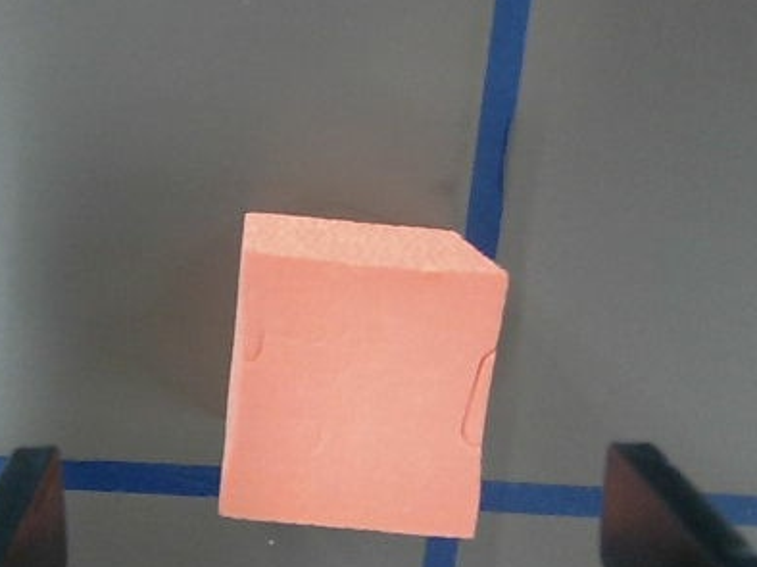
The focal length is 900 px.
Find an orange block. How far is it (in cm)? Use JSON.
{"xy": [364, 375], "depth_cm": 19.9}
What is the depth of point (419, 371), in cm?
19.9
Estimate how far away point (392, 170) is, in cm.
25.0
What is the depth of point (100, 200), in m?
0.250
